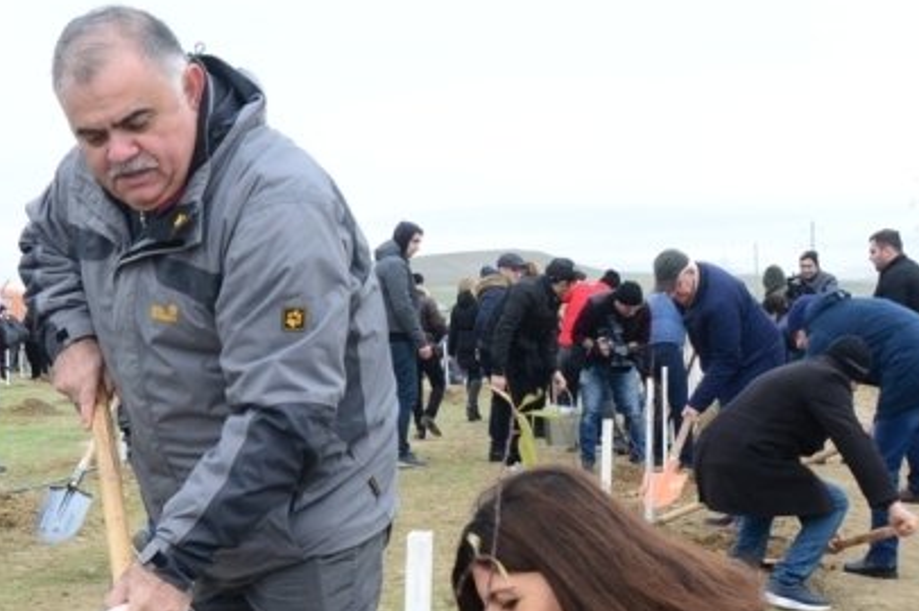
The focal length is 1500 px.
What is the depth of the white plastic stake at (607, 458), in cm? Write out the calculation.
Opposite edges: (607, 418), (604, 489)
Real size ~ 36.6 cm
Apparent size = sqrt((607 - 604)**2 + (489 - 418)**2) = 71 px
Depth = focal length * real size / apparent size = 1500 * 36.6 / 71 = 773.2 cm
